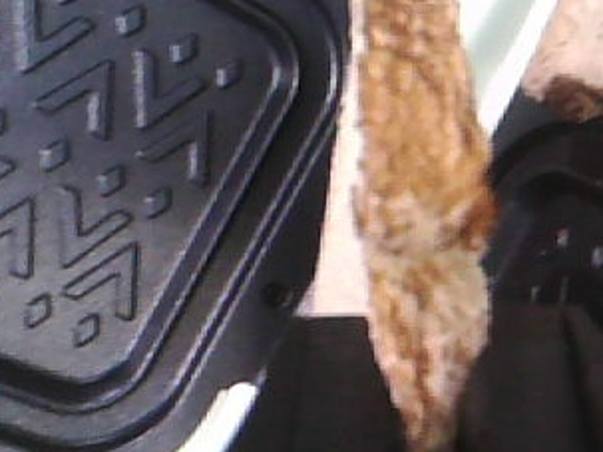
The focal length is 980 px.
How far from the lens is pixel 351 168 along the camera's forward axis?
0.106 m

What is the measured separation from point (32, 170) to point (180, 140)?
0.101 ft

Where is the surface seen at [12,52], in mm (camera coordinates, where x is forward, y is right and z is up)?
(210, -60, 36)

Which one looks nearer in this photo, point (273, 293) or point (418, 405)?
point (418, 405)

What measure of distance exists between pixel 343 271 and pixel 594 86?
0.222ft

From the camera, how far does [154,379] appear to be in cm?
23.0

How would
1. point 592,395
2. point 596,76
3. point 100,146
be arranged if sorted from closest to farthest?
point 592,395, point 596,76, point 100,146

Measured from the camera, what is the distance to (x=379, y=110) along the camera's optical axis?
10.6cm

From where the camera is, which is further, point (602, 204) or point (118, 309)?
point (118, 309)

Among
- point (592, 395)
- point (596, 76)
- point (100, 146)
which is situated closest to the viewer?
point (592, 395)

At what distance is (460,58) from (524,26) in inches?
5.04

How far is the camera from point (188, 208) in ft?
0.741

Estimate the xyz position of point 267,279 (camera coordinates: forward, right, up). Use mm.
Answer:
(232, -8, -12)

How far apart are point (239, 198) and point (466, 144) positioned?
12.8 cm

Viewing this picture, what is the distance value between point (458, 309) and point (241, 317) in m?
0.130

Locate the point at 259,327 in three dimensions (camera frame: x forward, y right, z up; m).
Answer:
(0.234, -0.009, -0.023)

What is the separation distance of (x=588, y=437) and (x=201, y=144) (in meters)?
0.142

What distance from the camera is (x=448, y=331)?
10.5 cm

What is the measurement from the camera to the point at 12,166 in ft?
0.699

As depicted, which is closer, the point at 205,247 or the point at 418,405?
the point at 418,405

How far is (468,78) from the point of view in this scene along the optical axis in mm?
110

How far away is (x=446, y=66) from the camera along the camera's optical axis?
108mm

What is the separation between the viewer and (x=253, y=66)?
0.223 metres
